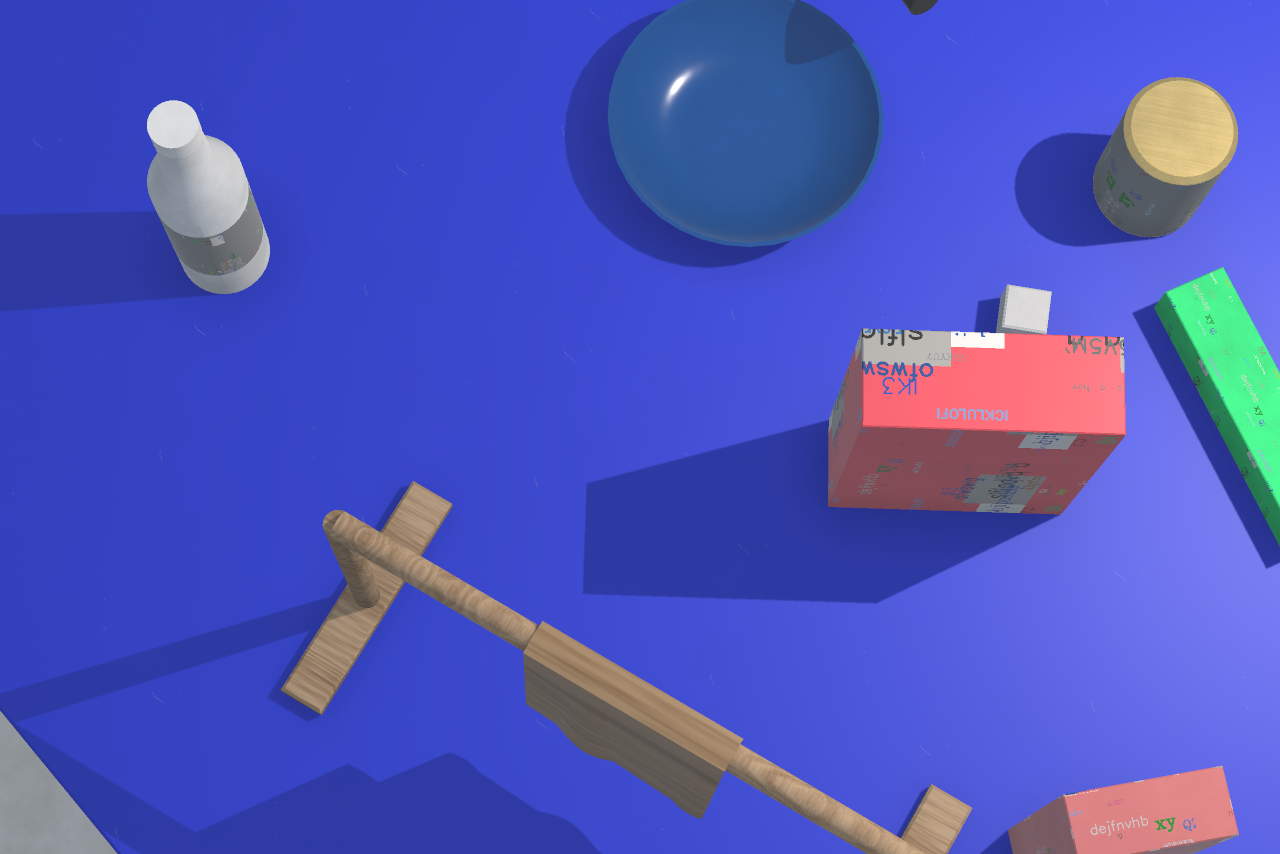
Estimate the camera's range to the bottle at (204, 202). [m] Roughly is fine. Tell me briefly.
=> 1.6 m.
Distance from camera: which is greater, the box at (974, 420) or the bowl at (745, 119)? Answer in a sentence.
=> The bowl sits farther back.
What's the z-distance of the cube at (1023, 310) from the camera in m? Roughly is fine. Tell me briefly.
=> 1.7 m.
Let me know the depth of the surface at (1108, 304). [m] Roughly is fine. Answer in a sentence.
=> The surface at (1108, 304) sits about 1.7 m away.
How far is the surface at (1060, 359) from the bottle at (204, 202) in m? Roughly is fine. Tell me briefly.
=> Close to 0.5 m.
